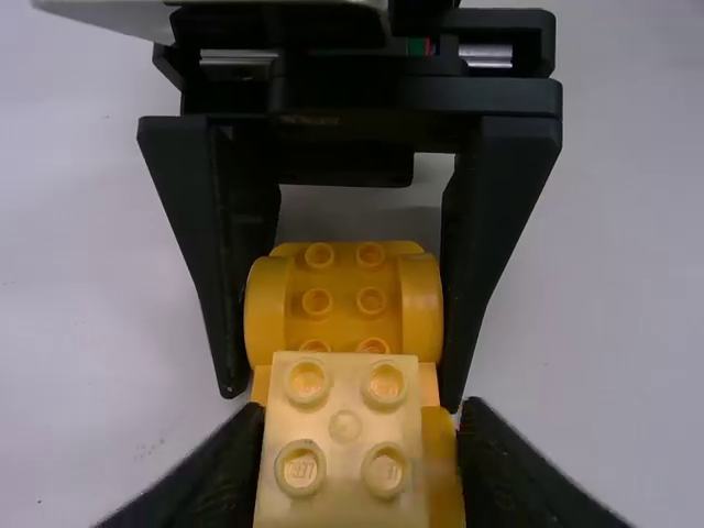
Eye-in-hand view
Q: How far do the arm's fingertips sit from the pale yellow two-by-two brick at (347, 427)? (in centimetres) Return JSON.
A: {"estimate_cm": 0.8}
